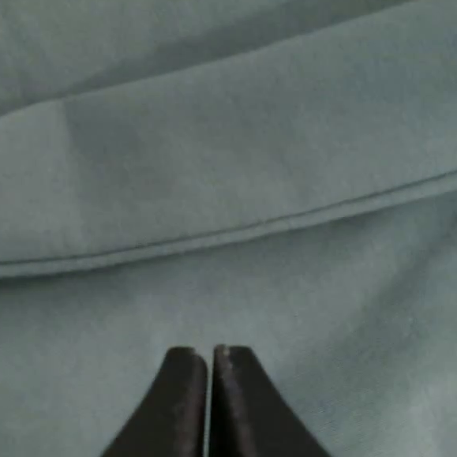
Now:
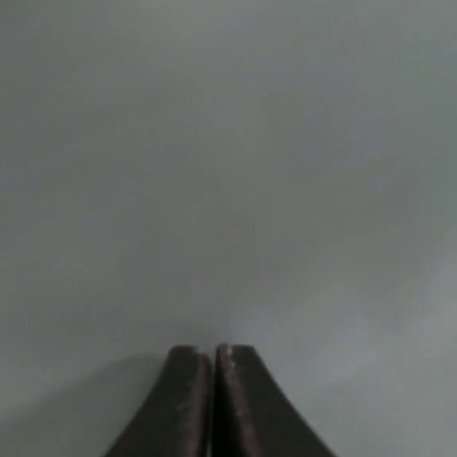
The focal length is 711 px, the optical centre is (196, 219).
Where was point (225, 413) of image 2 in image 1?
on the gripper
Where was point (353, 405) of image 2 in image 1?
hidden
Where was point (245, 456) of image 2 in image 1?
on the gripper
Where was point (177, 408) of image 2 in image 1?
on the gripper
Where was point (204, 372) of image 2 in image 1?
on the gripper
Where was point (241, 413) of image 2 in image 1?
on the gripper
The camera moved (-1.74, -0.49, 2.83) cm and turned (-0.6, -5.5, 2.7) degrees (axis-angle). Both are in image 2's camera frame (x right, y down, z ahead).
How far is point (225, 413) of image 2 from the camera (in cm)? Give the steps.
Match in image 1: it moves with the camera, so can't triangulate
Depth ≈ 9.6 cm
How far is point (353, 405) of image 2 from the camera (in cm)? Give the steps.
Match in image 1: hidden, so can't triangulate
Depth ≈ 13.6 cm
